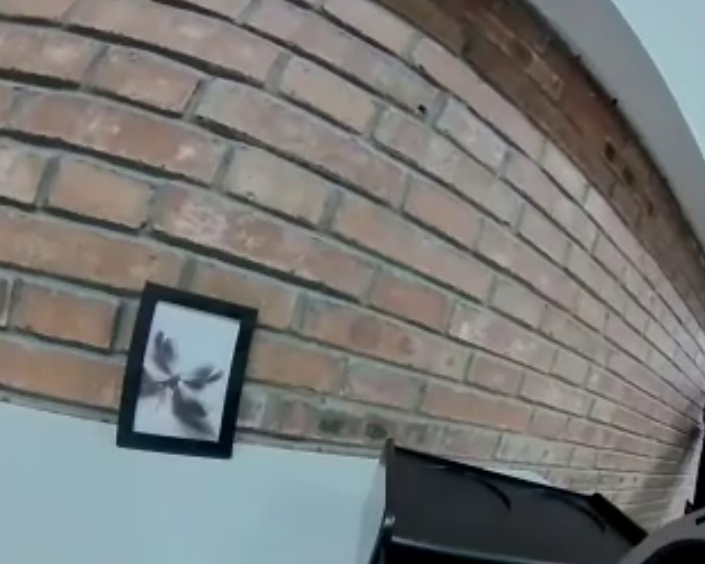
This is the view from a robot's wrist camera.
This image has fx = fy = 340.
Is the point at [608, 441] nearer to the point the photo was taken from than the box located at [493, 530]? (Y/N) N.
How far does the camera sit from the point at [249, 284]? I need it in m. 0.377 m.
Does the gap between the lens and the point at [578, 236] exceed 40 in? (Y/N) N.
